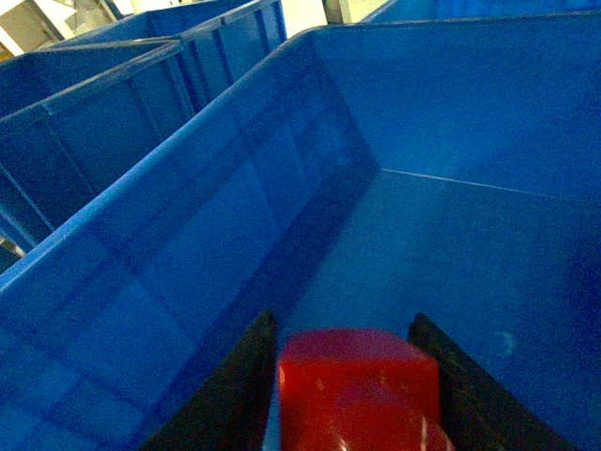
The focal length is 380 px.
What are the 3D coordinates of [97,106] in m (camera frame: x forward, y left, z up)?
(0.495, 0.275, 0.170)

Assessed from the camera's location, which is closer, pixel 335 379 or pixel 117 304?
pixel 335 379

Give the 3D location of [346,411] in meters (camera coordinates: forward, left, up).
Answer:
(0.071, -0.008, -0.033)

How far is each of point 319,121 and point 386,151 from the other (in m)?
0.083

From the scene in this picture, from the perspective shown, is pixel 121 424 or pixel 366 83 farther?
pixel 366 83

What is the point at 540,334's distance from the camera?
280 millimetres

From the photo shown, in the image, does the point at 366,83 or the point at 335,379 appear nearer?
the point at 335,379

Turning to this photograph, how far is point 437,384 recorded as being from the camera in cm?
7.3

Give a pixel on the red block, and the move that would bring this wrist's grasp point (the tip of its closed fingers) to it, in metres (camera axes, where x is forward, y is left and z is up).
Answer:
(357, 389), offset (-0.027, -0.001, -0.008)

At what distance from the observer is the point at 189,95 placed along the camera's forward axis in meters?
0.641

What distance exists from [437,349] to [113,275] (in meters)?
0.224

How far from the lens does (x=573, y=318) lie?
0.923 ft

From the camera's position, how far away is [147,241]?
0.261 m

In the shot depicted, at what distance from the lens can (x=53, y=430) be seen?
0.749 ft

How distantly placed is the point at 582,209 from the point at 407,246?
0.528 ft

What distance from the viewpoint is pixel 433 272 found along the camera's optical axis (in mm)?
340

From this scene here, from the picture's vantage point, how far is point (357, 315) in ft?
1.077

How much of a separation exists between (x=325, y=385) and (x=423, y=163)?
37.4 centimetres
